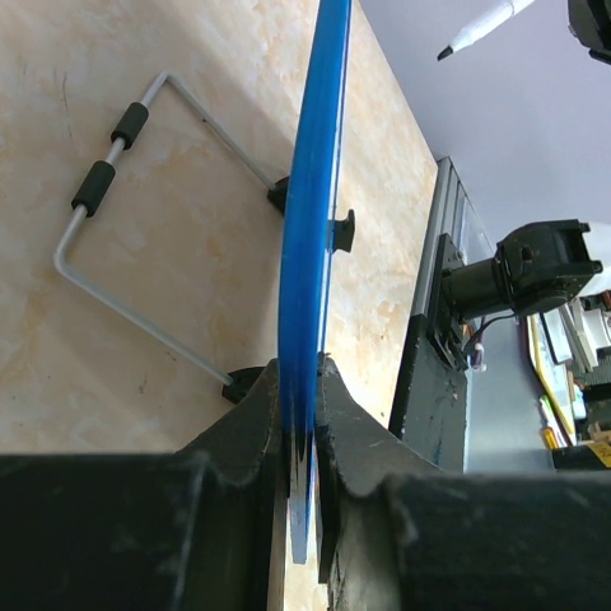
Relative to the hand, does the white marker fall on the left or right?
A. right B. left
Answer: A
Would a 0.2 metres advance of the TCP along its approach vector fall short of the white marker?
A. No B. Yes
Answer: A
